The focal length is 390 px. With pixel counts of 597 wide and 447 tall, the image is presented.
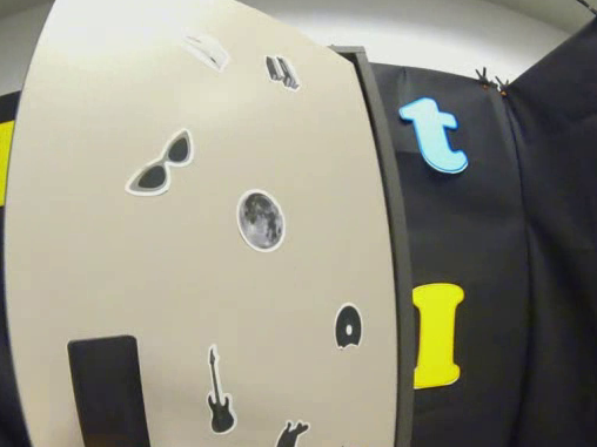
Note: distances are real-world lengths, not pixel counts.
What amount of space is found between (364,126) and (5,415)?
927 mm

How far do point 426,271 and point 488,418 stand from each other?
1.882 ft

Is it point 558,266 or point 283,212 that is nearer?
point 283,212

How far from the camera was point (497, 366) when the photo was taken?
96.3 centimetres

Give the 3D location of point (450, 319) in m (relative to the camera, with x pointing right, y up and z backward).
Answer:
(0.436, -0.284, -0.972)

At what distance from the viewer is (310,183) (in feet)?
1.027

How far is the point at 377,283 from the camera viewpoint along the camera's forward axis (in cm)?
36.9

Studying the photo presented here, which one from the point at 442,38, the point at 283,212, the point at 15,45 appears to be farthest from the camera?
the point at 442,38

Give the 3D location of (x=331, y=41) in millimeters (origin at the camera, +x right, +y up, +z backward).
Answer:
(141, 731, -1188)

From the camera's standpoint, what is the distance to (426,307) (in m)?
0.966

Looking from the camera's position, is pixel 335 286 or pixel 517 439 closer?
pixel 335 286

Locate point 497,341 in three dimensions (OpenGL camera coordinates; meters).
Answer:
(0.619, -0.367, -0.981)

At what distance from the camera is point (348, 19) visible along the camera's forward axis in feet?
4.164

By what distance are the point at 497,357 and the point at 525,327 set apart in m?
0.151

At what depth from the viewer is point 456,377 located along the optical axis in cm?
93.7

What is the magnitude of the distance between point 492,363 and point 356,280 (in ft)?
3.012

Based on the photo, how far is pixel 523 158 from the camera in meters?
1.121

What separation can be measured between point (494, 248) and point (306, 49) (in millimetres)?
932

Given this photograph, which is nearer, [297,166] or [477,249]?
[297,166]

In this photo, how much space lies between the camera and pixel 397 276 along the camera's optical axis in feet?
1.305

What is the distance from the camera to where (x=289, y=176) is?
293 millimetres

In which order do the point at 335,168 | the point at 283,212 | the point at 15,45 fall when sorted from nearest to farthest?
the point at 283,212 < the point at 335,168 < the point at 15,45

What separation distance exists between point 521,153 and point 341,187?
3.627ft
